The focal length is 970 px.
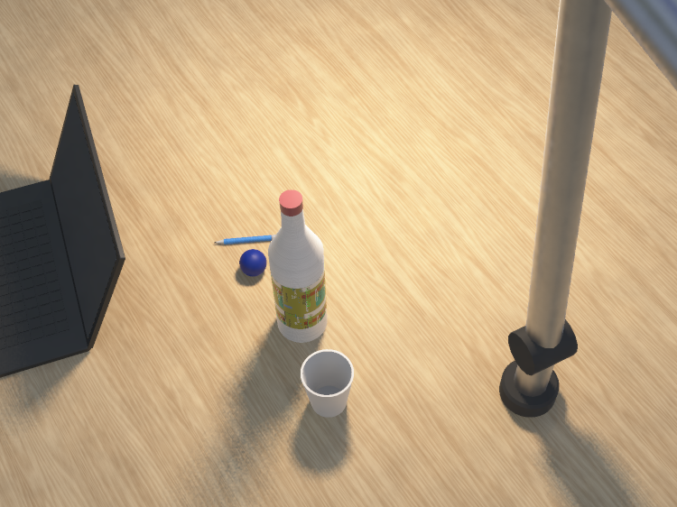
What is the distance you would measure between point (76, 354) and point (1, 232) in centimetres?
26.9

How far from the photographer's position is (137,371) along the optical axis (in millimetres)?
1435

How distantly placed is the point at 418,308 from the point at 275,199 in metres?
0.31

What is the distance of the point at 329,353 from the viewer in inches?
53.23

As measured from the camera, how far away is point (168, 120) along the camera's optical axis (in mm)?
1719

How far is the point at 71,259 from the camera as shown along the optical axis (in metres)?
1.51

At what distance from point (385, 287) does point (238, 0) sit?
72.0 centimetres

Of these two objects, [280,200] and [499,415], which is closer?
[280,200]

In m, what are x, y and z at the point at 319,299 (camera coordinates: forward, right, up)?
(1.385, -0.026, -0.065)

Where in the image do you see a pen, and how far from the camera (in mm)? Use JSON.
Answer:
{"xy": [245, 239], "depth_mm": 1557}

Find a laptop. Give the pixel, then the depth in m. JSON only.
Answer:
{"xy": [44, 261], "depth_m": 1.535}

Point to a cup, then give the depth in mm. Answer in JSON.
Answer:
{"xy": [327, 380], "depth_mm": 1401}

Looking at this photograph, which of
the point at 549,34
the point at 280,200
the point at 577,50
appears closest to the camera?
the point at 577,50

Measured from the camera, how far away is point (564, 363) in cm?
143.0

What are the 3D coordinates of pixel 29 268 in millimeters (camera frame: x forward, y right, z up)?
(1529, -487, -23)

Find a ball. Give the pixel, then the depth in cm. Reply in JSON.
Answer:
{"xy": [253, 262], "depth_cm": 149.4}

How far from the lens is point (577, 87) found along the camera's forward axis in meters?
0.94

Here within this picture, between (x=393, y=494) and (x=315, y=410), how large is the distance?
0.532 feet

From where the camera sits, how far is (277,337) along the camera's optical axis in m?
1.46

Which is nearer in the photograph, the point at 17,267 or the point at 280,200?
the point at 280,200

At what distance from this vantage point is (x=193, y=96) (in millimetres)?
1752
